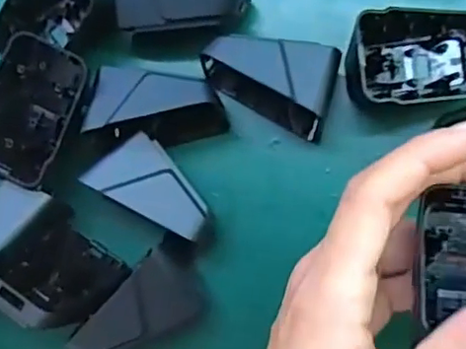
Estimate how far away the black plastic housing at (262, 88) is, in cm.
29.2
